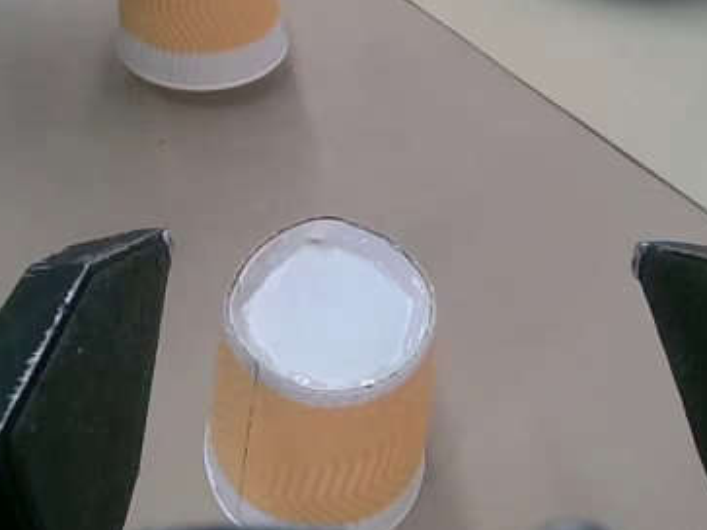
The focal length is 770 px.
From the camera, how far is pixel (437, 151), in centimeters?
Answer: Around 35.5cm.
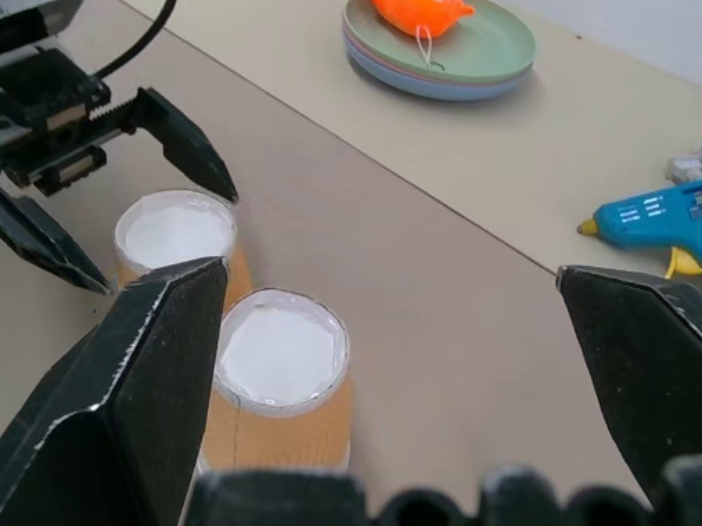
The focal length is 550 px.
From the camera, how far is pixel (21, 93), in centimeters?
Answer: Around 23.6cm.
